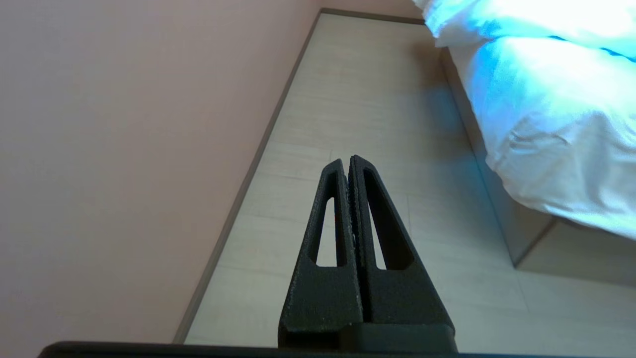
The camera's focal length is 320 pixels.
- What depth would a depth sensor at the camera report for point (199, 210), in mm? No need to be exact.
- Maybe 740 mm.
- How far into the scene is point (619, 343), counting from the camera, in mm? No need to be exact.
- It's roughly 820 mm from the lens.
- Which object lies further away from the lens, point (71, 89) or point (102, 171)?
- Probably point (102, 171).
